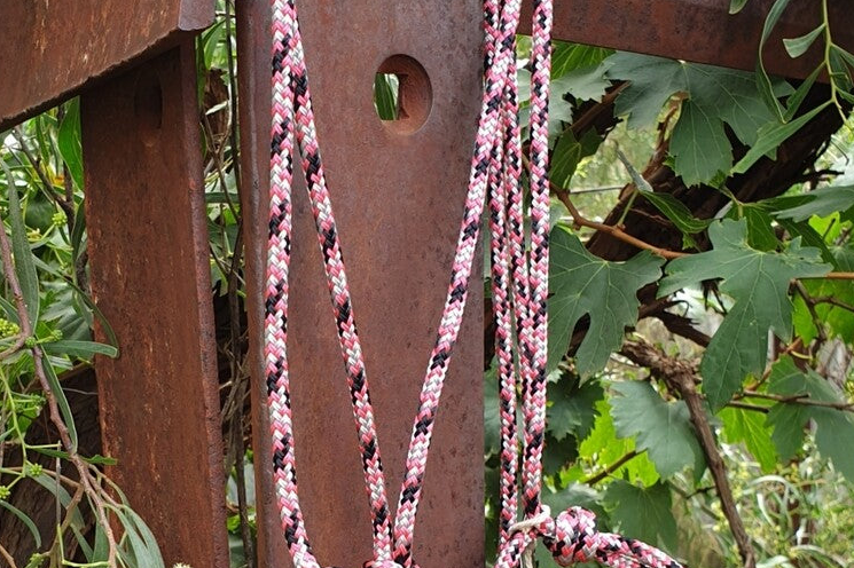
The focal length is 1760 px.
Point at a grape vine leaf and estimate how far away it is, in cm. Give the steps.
Position in the image: (747, 302)
Opposite edges: (720, 407), (743, 227)
Apparent span = √((743 - 720)² + (407 - 227)²) = 181 px
Real span ≈ 9.2 cm
Depth = focal length × real span / apparent span = 1760 × 9.2 / 181 = 89.5 cm
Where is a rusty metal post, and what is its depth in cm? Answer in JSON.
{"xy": [186, 530], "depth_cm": 63.6}
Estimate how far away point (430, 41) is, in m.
0.628
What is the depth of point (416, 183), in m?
0.628
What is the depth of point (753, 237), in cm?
91.5
